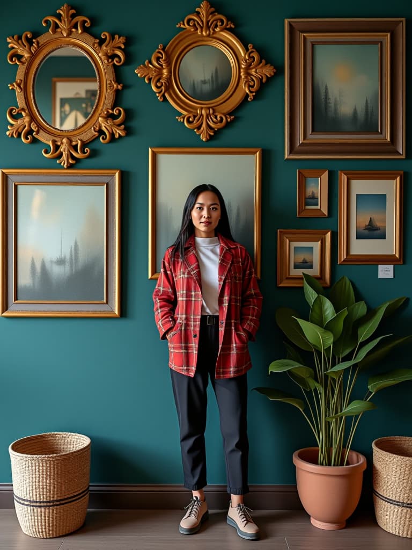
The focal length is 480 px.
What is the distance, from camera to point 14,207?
100 inches

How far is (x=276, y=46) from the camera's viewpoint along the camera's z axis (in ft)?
8.25

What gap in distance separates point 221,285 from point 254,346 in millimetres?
450

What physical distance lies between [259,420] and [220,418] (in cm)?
30

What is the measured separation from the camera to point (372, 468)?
2518 millimetres

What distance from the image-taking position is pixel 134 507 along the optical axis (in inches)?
98.7

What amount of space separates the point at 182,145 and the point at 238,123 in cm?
32

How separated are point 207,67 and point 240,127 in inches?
13.9

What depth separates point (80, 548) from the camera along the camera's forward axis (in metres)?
2.12

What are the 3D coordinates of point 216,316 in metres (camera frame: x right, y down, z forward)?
(0.05, 0.20, 2.30)

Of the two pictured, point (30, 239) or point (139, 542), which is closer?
point (139, 542)

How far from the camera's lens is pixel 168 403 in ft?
8.38

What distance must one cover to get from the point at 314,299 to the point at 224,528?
3.84ft

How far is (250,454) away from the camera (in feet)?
8.32

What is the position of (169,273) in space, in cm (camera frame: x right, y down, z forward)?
(-18, -1, 236)

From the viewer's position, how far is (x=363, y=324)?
2.32m

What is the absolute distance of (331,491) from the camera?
2217 millimetres

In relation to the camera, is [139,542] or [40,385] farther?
[40,385]

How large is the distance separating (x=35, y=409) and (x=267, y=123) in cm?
194

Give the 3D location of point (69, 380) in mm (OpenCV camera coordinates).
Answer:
(-723, 555, 2557)
